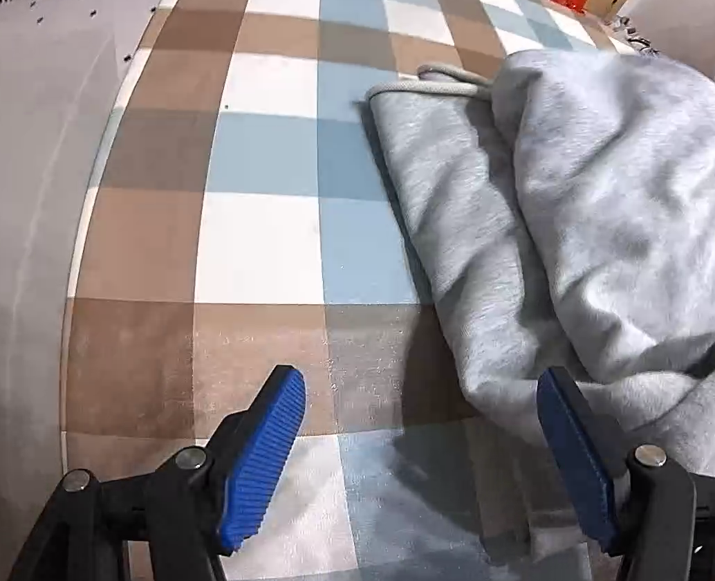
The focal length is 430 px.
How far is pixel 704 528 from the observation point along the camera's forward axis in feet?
0.17

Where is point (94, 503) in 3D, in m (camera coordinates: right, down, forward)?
(-0.056, 0.044, 0.068)

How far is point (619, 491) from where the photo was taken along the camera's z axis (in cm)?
6.4

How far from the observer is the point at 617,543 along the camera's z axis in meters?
0.06

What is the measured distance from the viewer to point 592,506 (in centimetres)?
6.9

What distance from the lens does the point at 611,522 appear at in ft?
0.20

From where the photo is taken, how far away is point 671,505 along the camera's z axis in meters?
0.05

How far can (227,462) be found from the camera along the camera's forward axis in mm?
81

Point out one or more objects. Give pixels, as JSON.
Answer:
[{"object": "bed", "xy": [283, 154]}, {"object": "sweatshirt", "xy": [595, 223]}]

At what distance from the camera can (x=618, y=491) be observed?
0.06 m
